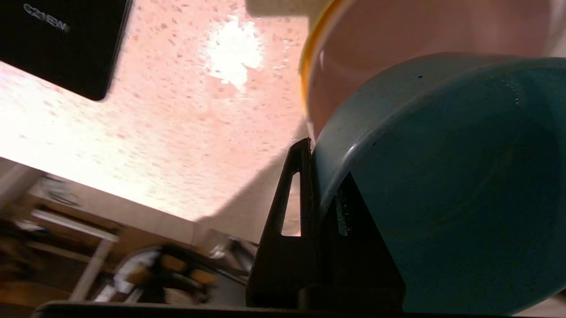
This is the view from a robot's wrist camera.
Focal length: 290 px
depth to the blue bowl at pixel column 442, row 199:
16.1 centimeters.
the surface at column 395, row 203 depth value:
16.4 centimeters.
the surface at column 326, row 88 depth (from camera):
20.0 centimeters.
